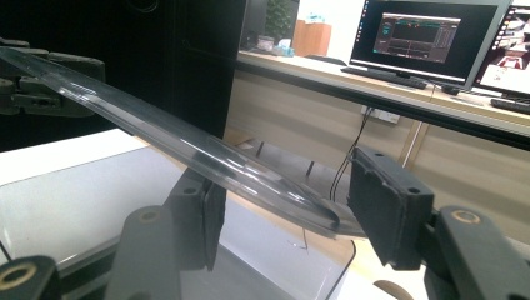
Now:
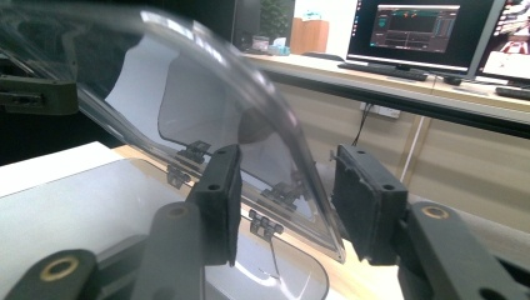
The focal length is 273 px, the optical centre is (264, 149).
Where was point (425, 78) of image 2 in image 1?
[425, 86]
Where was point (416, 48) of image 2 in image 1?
[417, 56]
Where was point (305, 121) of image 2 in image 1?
[306, 122]
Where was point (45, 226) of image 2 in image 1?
[96, 199]
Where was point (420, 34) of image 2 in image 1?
[422, 43]
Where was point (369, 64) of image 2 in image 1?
[370, 69]
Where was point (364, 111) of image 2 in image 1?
[365, 115]
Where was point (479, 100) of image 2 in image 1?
[476, 110]
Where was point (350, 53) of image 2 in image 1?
[353, 58]
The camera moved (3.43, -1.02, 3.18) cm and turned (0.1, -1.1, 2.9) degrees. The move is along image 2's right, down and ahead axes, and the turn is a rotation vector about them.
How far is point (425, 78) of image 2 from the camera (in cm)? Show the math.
Same point in image 1: (425, 86)
Lens distortion: small
With the camera's turn undone = (425, 86) rotated by (-0.1, 1.1, -2.9) degrees = (429, 77)
Disparity in x = 429 − 425 = 4 px, too small to triangulate
Depth by eye ≈ 128.8 cm
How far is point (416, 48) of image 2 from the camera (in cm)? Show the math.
Same point in image 1: (417, 56)
Lens distortion: small
With the camera's turn undone = (417, 56) rotated by (-0.1, 1.1, -2.9) degrees = (419, 48)
Disparity in x = 419 − 416 = 3 px, too small to triangulate
Depth by eye ≈ 138.3 cm
